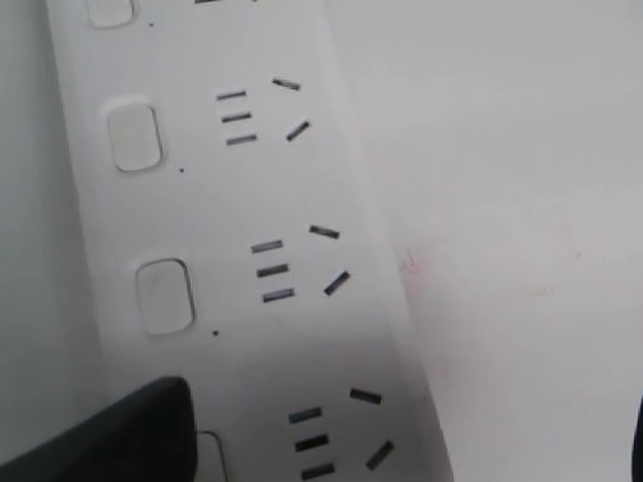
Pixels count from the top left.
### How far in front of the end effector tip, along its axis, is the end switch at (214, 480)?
Close to 10 millimeters.

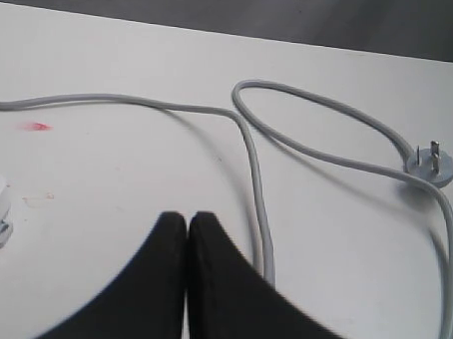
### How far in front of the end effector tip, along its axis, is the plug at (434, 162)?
Close to 283 millimeters.

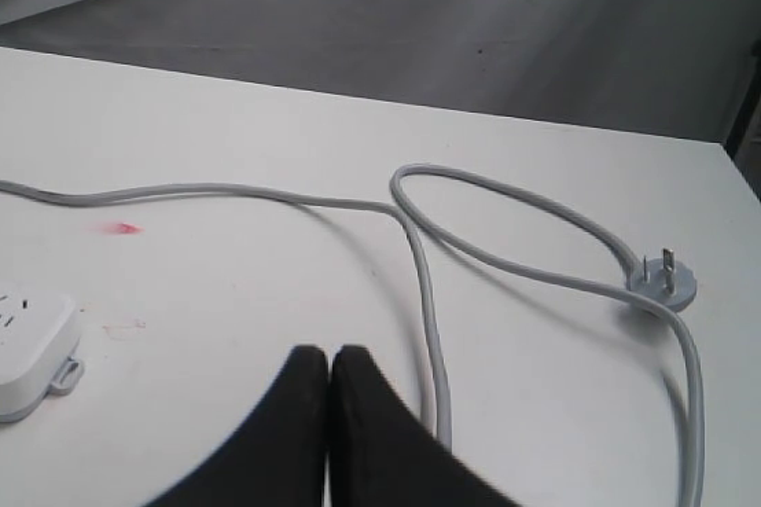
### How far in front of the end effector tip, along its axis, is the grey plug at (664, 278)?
Close to 287 millimeters.

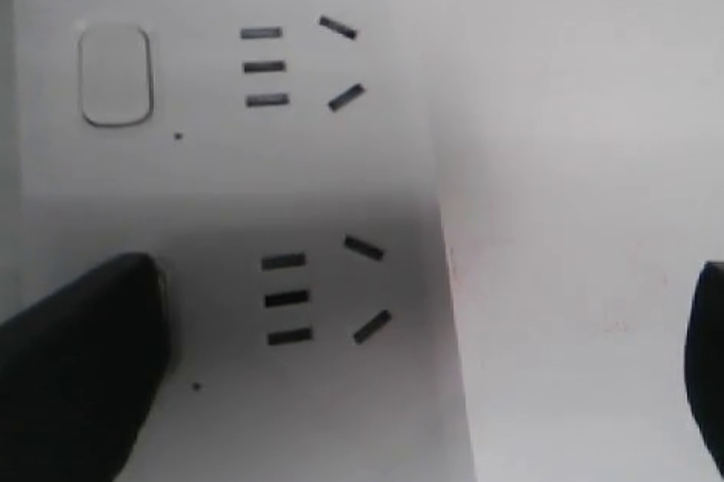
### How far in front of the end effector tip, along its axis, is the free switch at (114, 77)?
Close to 18 millimeters.

